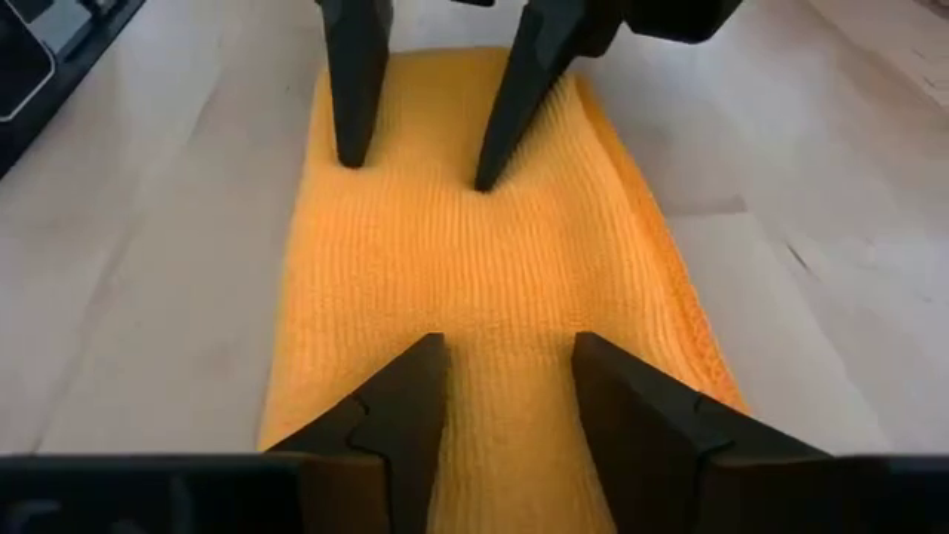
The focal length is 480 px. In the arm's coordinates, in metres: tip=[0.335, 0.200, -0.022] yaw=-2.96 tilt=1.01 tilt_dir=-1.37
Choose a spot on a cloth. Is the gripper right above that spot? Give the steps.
Cloth: at (536, 261)
Going straight down, the gripper lands at: (517, 351)
Offset right in the image ≈ 0.006 m
Offset up in the image ≈ 0.024 m
Image right, in the arm's axes = (cos(yaw), sin(yaw)) = (cos(-2.96), sin(-2.96)) = (-0.984, -0.181)
Image up, in the arm's axes = (-sin(yaw), cos(yaw)) = (0.181, -0.984)
Move = offset right × image right + offset up × image up = 0.006 × (-0.984, -0.181) + 0.024 × (0.181, -0.984) = (-0.002, -0.025) m
New position = tip + move = (0.335, 0.200) + (-0.002, -0.025) = (0.333, 0.175) m
Distance to move = √((-0.002)² + (-0.025)²) = 0.025 m
Lined up (within 0.02 m)? 0.025 ≥ 0.02, so no
